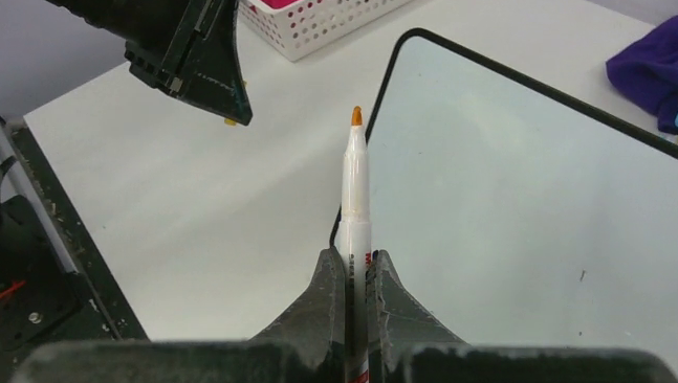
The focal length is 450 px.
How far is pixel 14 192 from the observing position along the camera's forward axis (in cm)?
56.8

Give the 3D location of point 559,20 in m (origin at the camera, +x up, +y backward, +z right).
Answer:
(0.236, -0.612, 0.304)

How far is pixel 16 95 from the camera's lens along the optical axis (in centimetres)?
69.6

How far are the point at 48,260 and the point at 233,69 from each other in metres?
0.298

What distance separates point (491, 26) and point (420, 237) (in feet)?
1.388

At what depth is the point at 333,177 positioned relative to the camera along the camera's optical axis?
1.636ft

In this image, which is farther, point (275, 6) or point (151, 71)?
point (275, 6)

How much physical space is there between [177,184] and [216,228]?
0.089 meters

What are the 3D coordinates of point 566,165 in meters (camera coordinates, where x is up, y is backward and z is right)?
(0.015, -0.250, 0.129)

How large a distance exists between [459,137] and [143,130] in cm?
45.3

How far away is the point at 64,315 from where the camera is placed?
1.435ft

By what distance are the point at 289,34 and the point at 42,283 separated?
40.5cm

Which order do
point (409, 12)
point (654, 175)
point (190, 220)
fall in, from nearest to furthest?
point (654, 175) → point (190, 220) → point (409, 12)

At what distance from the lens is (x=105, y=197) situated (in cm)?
54.0

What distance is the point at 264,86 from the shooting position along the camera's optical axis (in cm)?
61.8

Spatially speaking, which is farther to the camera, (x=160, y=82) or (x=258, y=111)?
(x=258, y=111)

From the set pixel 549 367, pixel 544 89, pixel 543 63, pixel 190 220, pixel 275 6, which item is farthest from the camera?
pixel 275 6

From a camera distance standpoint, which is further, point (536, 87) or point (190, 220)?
point (190, 220)

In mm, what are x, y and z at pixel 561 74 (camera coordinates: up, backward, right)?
(144, -546, 274)

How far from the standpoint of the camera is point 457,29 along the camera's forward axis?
0.634 meters

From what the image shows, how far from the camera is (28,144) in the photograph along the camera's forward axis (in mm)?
626

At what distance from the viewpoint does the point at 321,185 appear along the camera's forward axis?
1.621 feet

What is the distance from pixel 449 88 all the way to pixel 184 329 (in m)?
0.312
